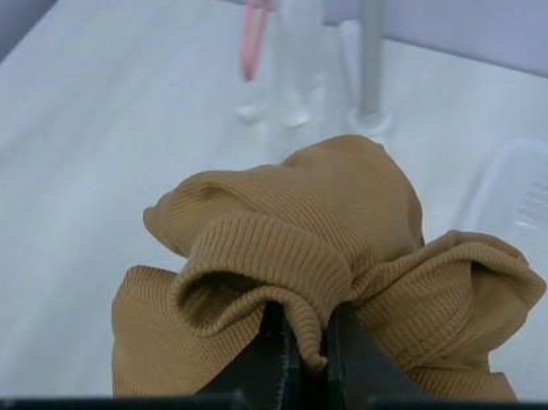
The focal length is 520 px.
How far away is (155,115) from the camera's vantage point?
724mm

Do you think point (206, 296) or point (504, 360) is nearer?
point (206, 296)

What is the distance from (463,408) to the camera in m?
0.032

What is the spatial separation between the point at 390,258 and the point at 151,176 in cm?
55.5

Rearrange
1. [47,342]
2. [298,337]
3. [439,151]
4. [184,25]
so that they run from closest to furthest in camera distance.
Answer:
[298,337]
[47,342]
[439,151]
[184,25]

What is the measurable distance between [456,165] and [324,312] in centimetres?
56.7

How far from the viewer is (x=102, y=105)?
743 millimetres

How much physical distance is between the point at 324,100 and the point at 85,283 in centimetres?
37.3

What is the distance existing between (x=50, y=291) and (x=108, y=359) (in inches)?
4.45

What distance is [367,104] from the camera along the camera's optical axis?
2.049 feet

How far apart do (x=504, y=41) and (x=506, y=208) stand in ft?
0.872

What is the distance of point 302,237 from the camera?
4.81 inches

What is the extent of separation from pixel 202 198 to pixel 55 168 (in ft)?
1.940

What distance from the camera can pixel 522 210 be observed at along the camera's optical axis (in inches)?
22.09

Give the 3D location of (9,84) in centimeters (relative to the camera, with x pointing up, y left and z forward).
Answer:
(17.1, 37.6, 78.2)

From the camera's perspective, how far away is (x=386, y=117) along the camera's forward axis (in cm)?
65.1

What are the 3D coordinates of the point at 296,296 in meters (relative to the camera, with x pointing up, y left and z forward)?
(-0.021, -0.005, 0.114)

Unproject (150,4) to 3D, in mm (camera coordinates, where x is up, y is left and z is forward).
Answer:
(315, 193, 851)

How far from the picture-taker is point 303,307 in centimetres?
11.1

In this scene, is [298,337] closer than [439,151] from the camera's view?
Yes

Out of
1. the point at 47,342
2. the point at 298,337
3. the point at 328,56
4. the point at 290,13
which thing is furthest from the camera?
the point at 328,56

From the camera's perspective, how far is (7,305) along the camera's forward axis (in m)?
0.592

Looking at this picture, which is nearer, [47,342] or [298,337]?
[298,337]
